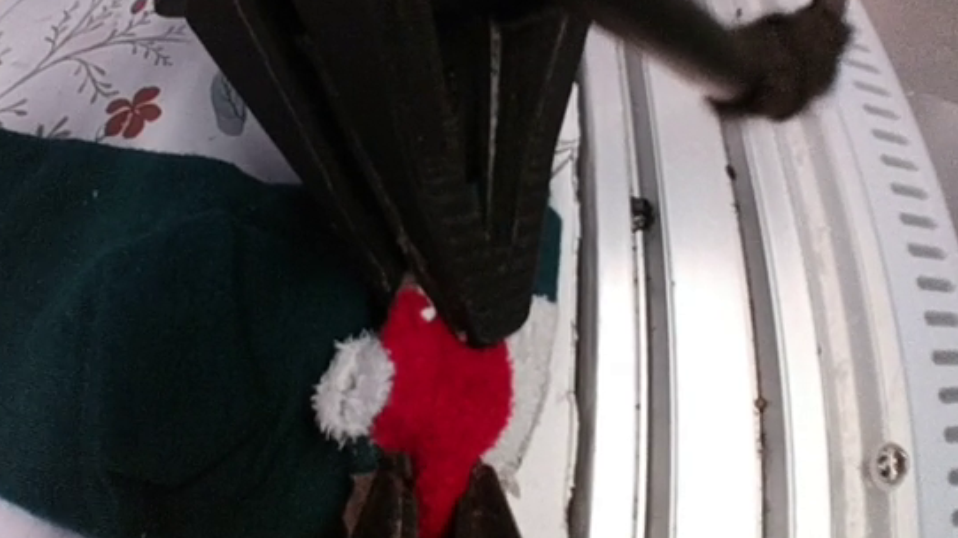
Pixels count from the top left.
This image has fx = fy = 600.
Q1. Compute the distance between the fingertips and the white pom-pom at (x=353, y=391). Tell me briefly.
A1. About 0.9 inches.

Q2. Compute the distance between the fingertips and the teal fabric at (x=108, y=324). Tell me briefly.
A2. About 2.7 inches.

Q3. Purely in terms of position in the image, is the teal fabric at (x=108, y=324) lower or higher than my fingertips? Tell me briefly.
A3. In the image, the teal fabric at (x=108, y=324) appears higher than the fingertips.

